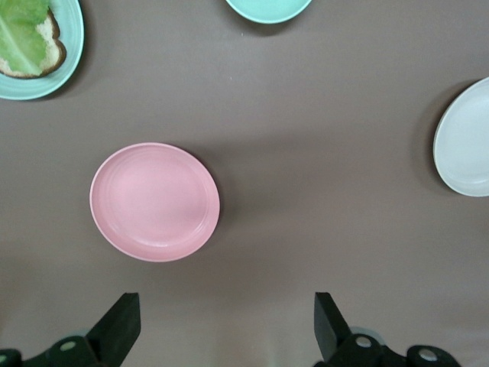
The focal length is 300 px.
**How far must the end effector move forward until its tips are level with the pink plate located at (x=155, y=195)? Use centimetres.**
Roughly 31.8 centimetres.

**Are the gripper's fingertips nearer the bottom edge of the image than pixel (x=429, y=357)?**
No.

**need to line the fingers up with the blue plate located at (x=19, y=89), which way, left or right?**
Left, judging by the image.

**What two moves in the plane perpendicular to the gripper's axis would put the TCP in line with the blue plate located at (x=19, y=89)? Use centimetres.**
To line the gripper up with the blue plate located at (x=19, y=89) in its own frame, it should move 30.5 centimetres left and 17.4 centimetres up.

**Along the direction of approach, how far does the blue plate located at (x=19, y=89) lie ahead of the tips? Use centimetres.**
The blue plate located at (x=19, y=89) is 25.8 centimetres ahead.

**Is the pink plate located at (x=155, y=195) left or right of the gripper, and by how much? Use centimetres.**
Around 13.8 centimetres left.

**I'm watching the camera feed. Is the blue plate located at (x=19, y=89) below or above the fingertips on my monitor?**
In the camera image, the blue plate located at (x=19, y=89) is above the fingertips.

